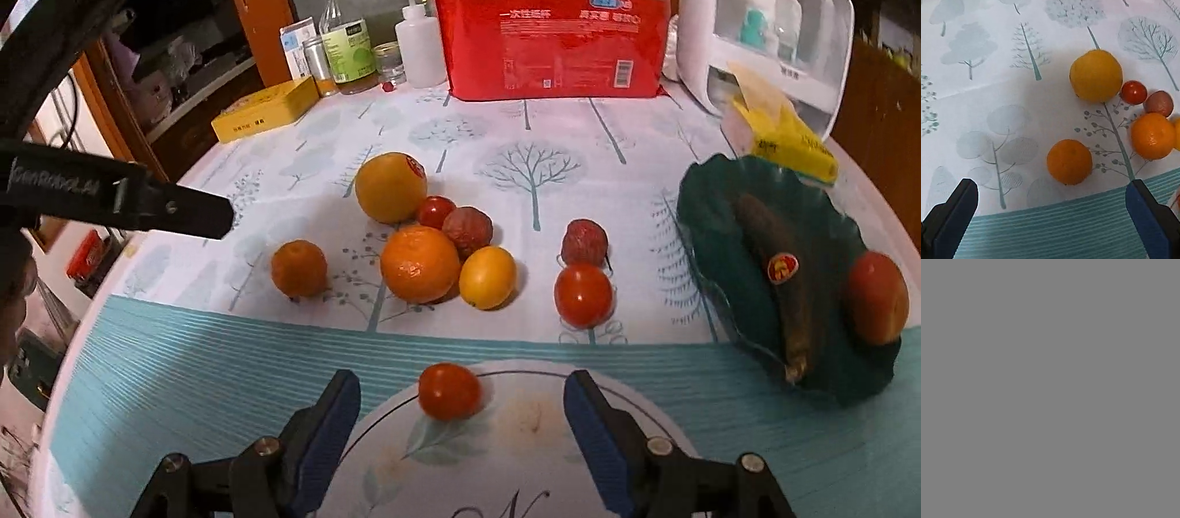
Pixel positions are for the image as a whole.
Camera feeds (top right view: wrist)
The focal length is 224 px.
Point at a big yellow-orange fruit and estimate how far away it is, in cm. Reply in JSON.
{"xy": [1096, 75], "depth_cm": 19.8}
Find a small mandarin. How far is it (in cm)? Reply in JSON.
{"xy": [1069, 162], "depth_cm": 18.1}
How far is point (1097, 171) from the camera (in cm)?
21.0
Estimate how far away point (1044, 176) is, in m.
0.209
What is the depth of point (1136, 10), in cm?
29.3
